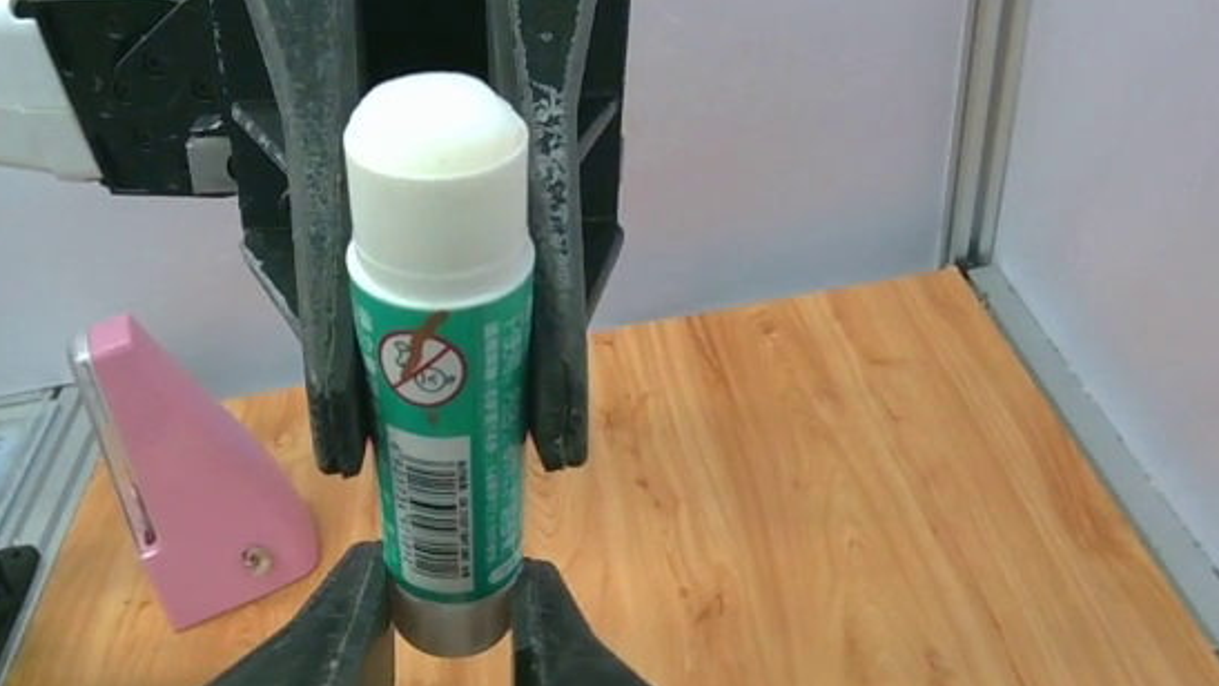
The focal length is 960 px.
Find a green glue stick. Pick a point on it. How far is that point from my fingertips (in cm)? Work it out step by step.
Where the fingertips would meet: pixel (457, 569), depth: about 14.9 cm
Green glue stick: pixel (437, 134), depth: about 8.2 cm
Ahead = object depth - fingertip depth = 8.2 - 14.9 = -6.7 cm
Right of the fingertips: about 0.1 cm
Down from the fingertips: about -4.5 cm
Straight-line distance = sqrt(ahead^2 + right^2 + down^2) = sqrt((-6.7)^2 + 0.1^2 + (-4.5)^2) = 8.1 cm
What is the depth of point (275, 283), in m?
0.16
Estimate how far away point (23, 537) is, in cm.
74.1
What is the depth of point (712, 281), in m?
0.81
